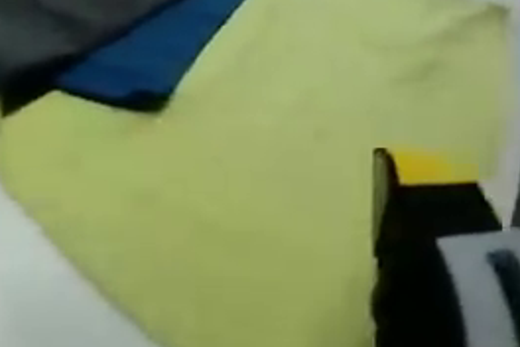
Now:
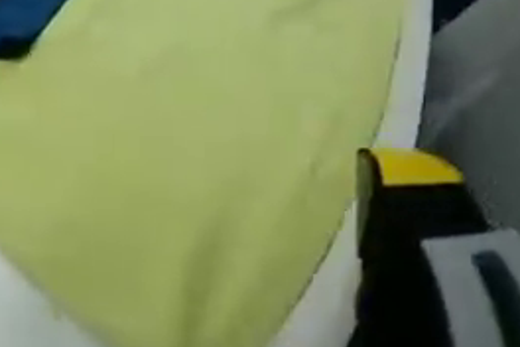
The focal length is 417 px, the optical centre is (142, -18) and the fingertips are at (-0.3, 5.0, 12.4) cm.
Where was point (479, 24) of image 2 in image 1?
out of view
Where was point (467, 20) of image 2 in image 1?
out of view
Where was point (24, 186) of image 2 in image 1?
[159, 252]
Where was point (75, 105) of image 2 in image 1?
[215, 170]
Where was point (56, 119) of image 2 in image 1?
[194, 183]
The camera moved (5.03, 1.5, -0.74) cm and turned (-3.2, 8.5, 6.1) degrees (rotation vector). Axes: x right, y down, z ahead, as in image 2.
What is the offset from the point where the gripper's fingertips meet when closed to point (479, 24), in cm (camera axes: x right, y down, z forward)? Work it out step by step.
Same point in image 1: out of view, so can't triangulate
Estimated depth: about 21.0 cm
Right of the camera: about 22.6 cm
Down from the camera: about 2.8 cm
Offset = (right, down, depth) - fingertips = (22.6, 2.8, 21.0) - (-0.3, 5.0, 12.4) = (22.9, -2.2, 8.6) cm
Between the fingers? no
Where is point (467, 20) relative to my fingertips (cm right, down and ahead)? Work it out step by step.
Same point in image 1: out of view, so can't triangulate
Estimated depth: about 22.3 cm
Right of the camera: about 22.6 cm
Down from the camera: about 2.7 cm
Offset = (right, down, depth) - fingertips = (22.6, 2.7, 22.3) - (-0.3, 5.0, 12.4) = (22.9, -2.3, 9.9) cm
Between the fingers? no
